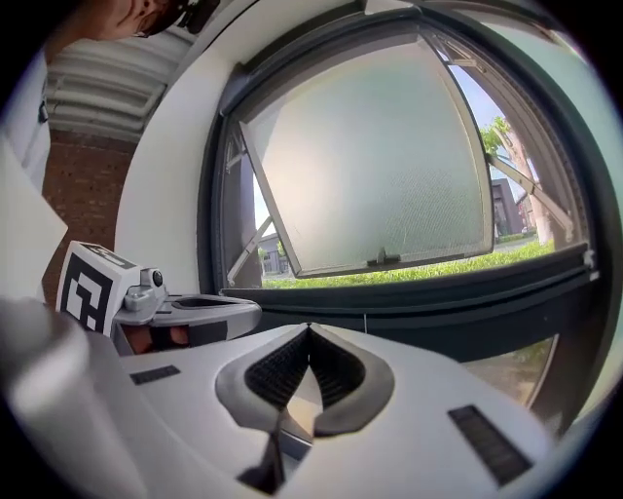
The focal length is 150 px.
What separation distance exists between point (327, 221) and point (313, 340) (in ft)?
1.628

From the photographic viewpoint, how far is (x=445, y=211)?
1.201ft

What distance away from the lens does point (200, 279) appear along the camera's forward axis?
39.1 centimetres

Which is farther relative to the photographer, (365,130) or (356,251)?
(356,251)

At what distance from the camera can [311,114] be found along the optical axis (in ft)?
1.368

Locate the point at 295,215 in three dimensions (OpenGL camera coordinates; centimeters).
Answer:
(-6.5, 15.2, -60.7)

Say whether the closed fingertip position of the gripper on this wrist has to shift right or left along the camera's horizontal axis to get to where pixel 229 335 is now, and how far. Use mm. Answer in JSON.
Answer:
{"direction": "left", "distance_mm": 62}

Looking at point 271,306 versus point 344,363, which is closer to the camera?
point 344,363

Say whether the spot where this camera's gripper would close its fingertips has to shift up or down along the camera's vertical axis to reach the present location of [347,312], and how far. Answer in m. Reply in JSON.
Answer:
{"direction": "down", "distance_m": 0.030}

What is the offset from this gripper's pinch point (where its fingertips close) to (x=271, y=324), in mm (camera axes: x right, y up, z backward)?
(-75, -96, -176)

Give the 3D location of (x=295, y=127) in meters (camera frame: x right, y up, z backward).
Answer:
(-0.058, 0.471, -0.458)

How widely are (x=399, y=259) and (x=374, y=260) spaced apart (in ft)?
0.295

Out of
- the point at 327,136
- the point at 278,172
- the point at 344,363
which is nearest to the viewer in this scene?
the point at 344,363

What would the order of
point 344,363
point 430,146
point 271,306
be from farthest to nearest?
point 430,146
point 271,306
point 344,363

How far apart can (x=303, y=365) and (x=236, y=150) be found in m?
0.704

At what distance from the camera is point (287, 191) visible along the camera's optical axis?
57.7cm

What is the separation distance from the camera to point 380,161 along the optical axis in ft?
1.310

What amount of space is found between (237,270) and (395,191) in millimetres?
581

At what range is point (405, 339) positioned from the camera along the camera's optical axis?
0.160 meters

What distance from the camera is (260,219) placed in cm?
61.0

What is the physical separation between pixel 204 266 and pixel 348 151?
1.931 ft

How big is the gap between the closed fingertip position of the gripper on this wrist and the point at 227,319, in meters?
0.063

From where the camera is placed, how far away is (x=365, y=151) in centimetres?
40.5

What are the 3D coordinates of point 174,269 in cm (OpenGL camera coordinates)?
(-39.3, -5.0, -33.5)

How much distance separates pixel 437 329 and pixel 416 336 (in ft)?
0.095

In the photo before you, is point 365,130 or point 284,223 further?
point 284,223

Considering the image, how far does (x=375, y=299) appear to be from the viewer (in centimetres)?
17.5
